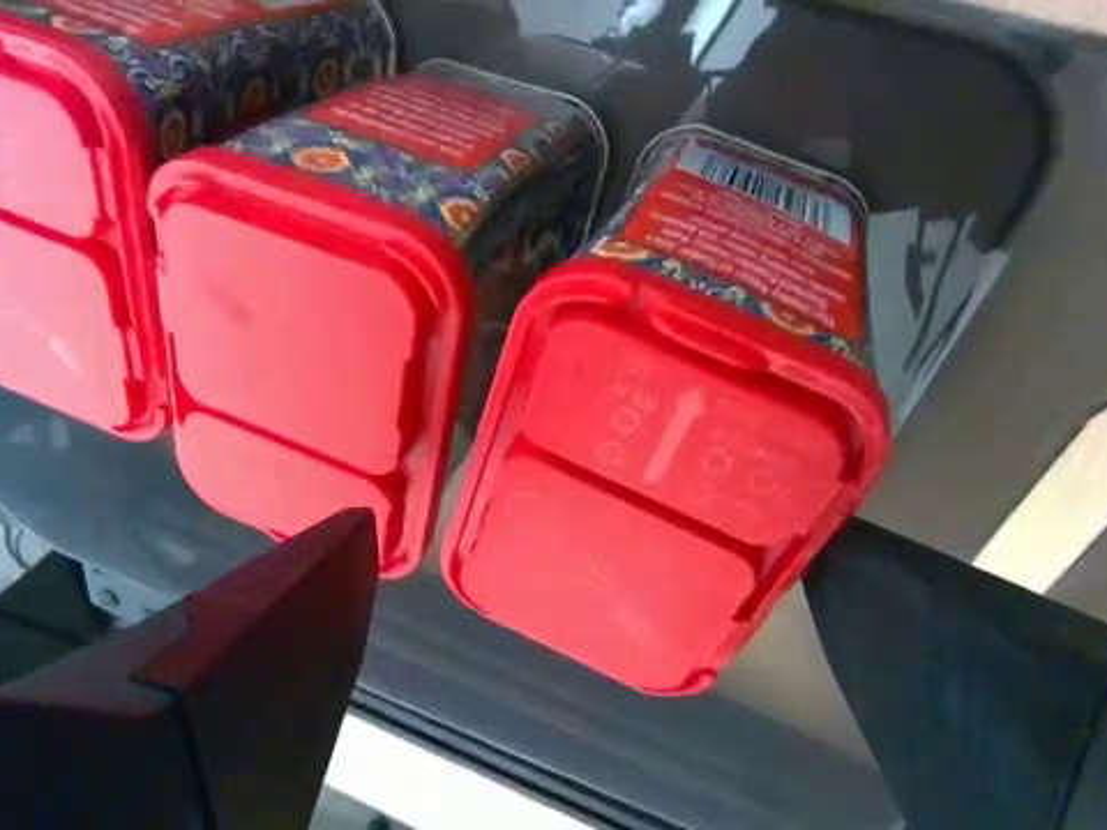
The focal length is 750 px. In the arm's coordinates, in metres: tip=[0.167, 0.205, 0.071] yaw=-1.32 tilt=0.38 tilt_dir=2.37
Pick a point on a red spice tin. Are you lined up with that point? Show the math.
Red spice tin: pixel (676, 462)
Going straight down, the gripper lands at: (589, 553)
Gap right in the image ≈ 0.012 m
Gap up in the image ≈ 0.023 m
Image right, in the arm's axes = (cos(yaw), sin(yaw)) = (cos(-1.32), sin(-1.32)) = (0.248, -0.969)
Image up, in the arm's axes = (-sin(yaw), cos(yaw)) = (0.969, 0.248)
Move = gap right * image right + gap up * image up = 0.012 * (0.248, -0.969) + 0.023 * (0.969, 0.248) = (0.025, -0.006) m
Goal = tip + move = (0.167, 0.205) + (0.025, -0.006) = (0.192, 0.199) m
Length of the move = sqrt(0.025^2 + (-0.006)^2) = 0.026 m
Lined up (within 0.02 m)? 0.026 >= 0.02, so no
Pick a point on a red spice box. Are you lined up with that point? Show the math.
Red spice box: pixel (363, 229)
Going straight down, the gripper lands at: (589, 553)
Gap right in the image ≈ -0.027 m
Gap up in the image ≈ 0.047 m
Image right, in the arm's axes = (cos(yaw), sin(yaw)) = (cos(-1.32), sin(-1.32)) = (0.248, -0.969)
Image up, in the arm's axes = (-sin(yaw), cos(yaw)) = (0.969, 0.248)
Move = gap right * image right + gap up * image up = -0.027 * (0.248, -0.969) + 0.047 * (0.969, 0.248) = (0.039, 0.038) m
Goal = tip + move = (0.167, 0.205) + (0.039, 0.038) = (0.206, 0.243) m
Length of the move = sqrt(0.039^2 + 0.038^2) = 0.054 m
Lined up (within 0.02 m)? 0.054 >= 0.02, so no
